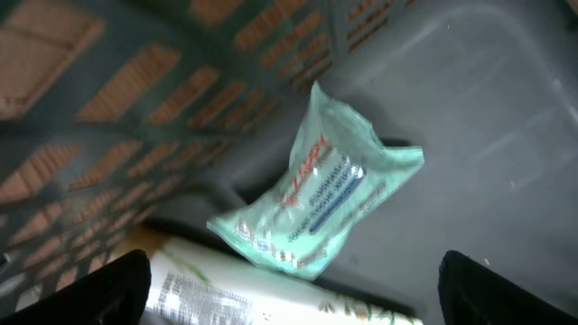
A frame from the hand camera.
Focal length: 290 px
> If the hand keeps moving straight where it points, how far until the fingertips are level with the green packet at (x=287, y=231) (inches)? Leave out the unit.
2.7
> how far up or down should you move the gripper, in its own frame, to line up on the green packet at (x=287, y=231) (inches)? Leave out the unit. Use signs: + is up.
-1.6
